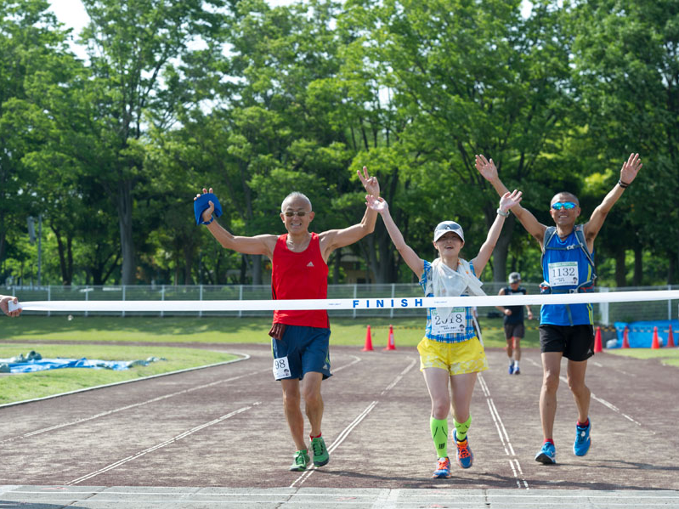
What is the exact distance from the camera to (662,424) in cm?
1011

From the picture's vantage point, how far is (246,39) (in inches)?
2052

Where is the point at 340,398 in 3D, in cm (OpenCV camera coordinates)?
(1, 223, 1341)

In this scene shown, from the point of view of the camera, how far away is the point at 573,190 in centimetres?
4587

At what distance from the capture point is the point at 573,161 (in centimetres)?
4194

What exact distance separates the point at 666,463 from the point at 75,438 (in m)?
5.70

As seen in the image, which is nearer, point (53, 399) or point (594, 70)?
point (53, 399)

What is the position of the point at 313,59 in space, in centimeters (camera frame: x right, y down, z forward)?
(-156, -1154, 5120)

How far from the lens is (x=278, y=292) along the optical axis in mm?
7038

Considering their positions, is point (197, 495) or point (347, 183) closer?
point (197, 495)

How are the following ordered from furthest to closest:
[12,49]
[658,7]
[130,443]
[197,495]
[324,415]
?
[12,49]
[658,7]
[324,415]
[130,443]
[197,495]

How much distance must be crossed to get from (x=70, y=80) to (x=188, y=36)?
8314 mm

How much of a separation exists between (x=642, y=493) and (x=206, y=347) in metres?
27.8

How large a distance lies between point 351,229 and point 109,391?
8668 mm

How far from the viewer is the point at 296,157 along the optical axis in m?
49.6

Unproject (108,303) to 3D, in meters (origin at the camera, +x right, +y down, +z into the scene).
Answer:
(-2.06, 0.44, 7.70)

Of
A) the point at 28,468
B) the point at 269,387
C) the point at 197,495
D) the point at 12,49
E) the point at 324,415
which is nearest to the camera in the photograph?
the point at 197,495

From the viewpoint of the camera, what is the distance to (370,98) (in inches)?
1816

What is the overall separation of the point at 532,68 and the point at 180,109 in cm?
2113

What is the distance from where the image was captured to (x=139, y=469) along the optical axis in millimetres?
6993

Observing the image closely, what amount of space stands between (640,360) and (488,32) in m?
20.8

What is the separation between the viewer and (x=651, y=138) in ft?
127

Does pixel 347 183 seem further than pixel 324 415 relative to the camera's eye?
Yes
